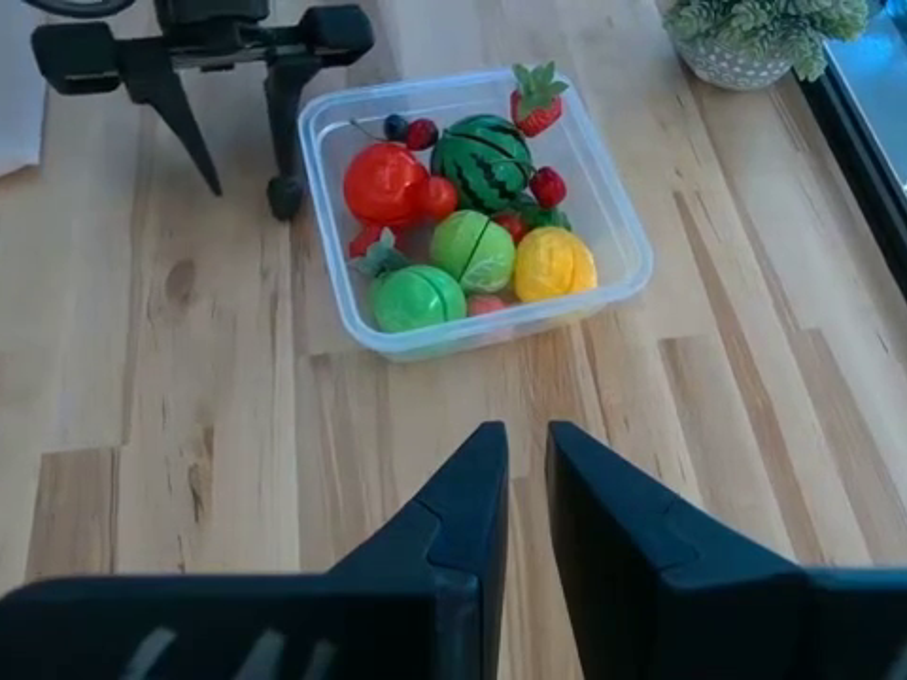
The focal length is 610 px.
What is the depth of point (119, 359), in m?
0.369
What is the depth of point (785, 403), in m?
0.393
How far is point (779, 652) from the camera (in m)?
0.038
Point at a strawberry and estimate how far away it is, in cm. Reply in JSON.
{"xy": [535, 99], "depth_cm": 38.7}
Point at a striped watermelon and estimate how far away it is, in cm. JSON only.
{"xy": [484, 155], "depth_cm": 37.7}
